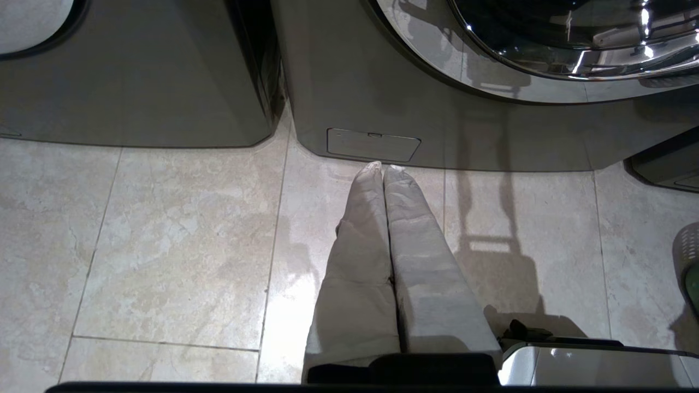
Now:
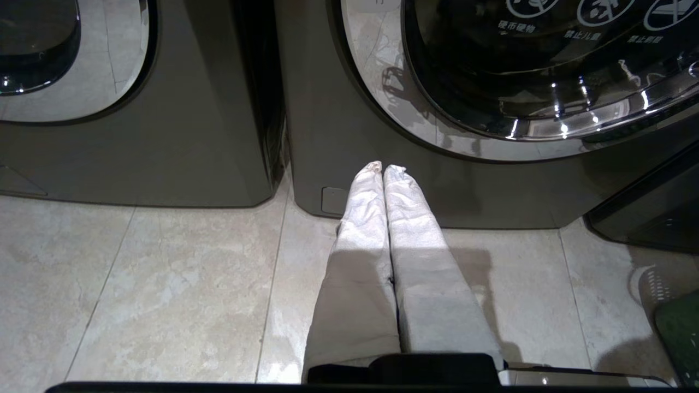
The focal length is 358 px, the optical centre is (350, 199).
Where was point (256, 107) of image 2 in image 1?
[241, 33]
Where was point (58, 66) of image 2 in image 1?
out of view
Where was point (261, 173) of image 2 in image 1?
[257, 111]
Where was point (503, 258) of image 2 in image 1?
[527, 204]
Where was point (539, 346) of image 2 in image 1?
[557, 298]
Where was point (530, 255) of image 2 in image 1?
[558, 200]
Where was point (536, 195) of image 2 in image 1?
[578, 138]
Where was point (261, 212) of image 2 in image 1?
[261, 151]
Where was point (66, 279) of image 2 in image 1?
[59, 227]
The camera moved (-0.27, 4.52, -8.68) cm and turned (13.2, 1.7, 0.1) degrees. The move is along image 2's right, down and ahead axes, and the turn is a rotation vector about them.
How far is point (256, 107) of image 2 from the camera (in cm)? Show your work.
Match in image 1: (241, 33)
Lens distortion: small
Without the rotation = (241, 33) rotated by (-13.2, -1.7, -0.1) degrees = (238, 124)
Shift in x = 238 - 256 = -18 px
Pixels from centre = 238 - 350 = -112 px
Depth = (focal length * move right - pixels from centre * move ahead) / shift = (358 * (-0.27) - (-112) * (-8.68)) / (-18) = (-96.66 - 972.16) / (-18) = -1068.82 / (-18) = 59.4 cm
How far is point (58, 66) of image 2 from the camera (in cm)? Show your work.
Match in image 1: out of view, so can't triangulate
Depth ≈ 45.4 cm
